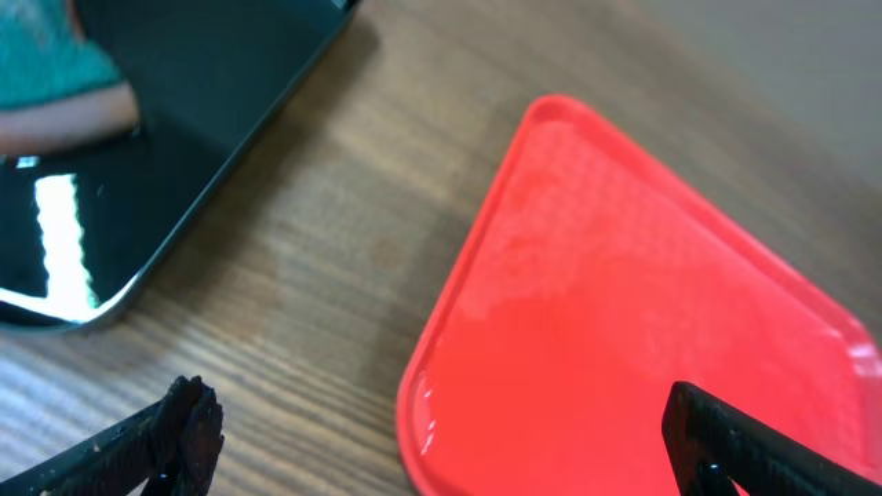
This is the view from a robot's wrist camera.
Relative move from jaws to the green sponge at x=57, y=66, in mm? Use a full sentence.
=> To touch the green sponge at x=57, y=66, the robot must shift its gripper 155 millimetres left, 60 millimetres up and 122 millimetres forward.
Should the hand be moved left or right to match up with the red tray at x=616, y=295? Use a full sentence.
=> Relative to the gripper, the red tray at x=616, y=295 is on the right.
What forward distance along the approach axis separates the fingertips from the red tray at x=616, y=295, in mm? Use a full sentence.
=> Looking down the gripper's axis, the fingertips are behind the red tray at x=616, y=295 by 194 millimetres.
